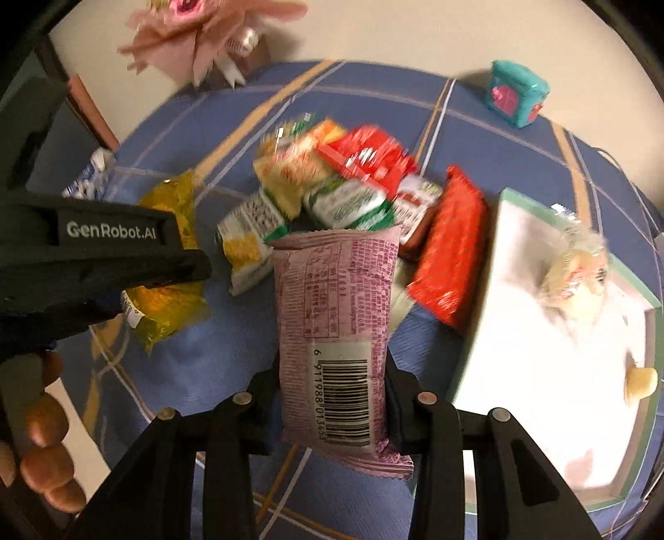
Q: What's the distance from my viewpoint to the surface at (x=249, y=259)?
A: 173 mm
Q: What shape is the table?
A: Round
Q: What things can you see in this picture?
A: Snack packets, a white tray, a striped cloth, a gripper, a hand, a small teal object and an artificial flower
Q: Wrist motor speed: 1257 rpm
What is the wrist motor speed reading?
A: The wrist motor speed is 1257 rpm.
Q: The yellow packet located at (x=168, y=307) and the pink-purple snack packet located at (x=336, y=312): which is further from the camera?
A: the yellow packet
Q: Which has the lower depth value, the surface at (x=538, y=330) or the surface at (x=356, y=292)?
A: the surface at (x=356, y=292)
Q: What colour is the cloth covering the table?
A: The cloth is blue with white and tan stripes.
